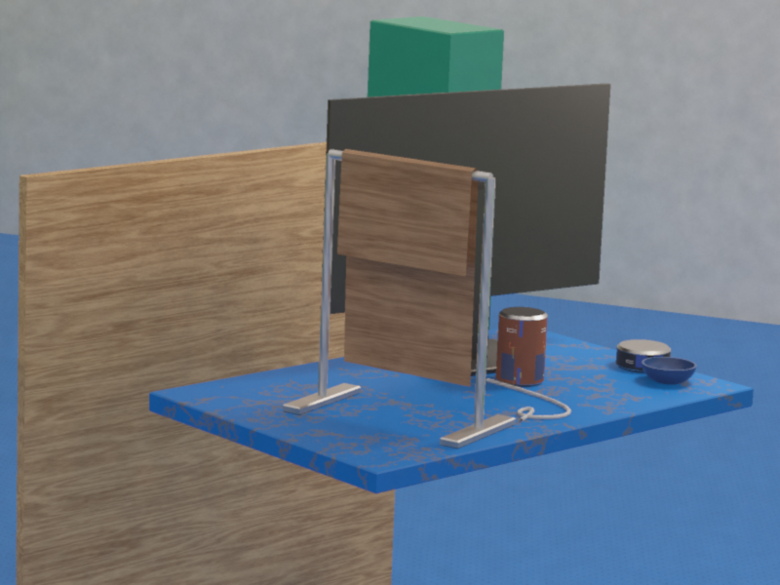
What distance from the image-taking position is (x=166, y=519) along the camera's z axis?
14.113 feet

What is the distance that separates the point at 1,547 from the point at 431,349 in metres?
1.81

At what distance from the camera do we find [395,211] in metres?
3.67

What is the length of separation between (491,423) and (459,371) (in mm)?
87

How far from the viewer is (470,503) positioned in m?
5.67

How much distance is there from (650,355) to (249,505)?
31.26 inches

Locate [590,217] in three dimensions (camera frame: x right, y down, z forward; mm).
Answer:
(322, -120, 4163)

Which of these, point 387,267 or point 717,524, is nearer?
point 387,267

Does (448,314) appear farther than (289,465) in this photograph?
No

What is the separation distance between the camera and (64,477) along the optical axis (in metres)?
4.14

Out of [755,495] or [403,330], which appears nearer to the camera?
[403,330]

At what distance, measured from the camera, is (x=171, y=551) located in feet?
14.18

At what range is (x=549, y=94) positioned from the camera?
4.07 m

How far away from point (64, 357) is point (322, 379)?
0.51 meters

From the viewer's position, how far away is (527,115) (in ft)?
13.29

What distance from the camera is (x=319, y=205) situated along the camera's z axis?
4.40 meters

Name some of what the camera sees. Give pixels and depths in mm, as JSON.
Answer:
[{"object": "can", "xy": [522, 346], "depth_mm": 3924}]

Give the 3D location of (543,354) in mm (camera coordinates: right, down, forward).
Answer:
(234, 94, 3948)
